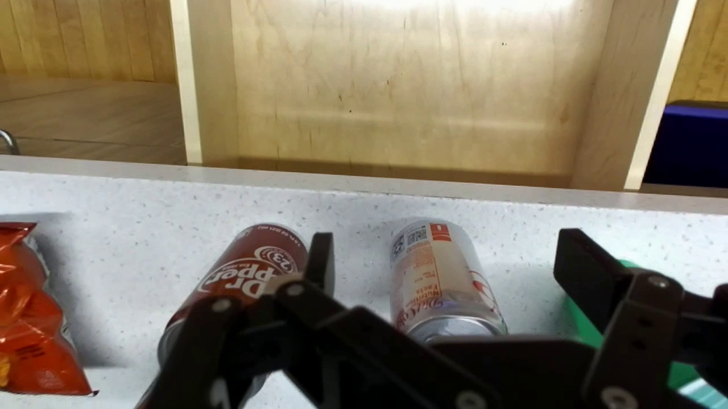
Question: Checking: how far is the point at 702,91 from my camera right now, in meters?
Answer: Approximately 1.002 m.

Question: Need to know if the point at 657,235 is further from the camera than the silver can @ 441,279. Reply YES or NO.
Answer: YES

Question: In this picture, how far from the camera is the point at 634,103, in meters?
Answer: The depth is 0.322 m.

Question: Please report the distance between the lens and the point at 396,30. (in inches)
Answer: Estimated at 15.1 in.

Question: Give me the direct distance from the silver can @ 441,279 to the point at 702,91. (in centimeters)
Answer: approx 114.1 cm

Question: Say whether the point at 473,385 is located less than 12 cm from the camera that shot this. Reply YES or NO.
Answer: YES

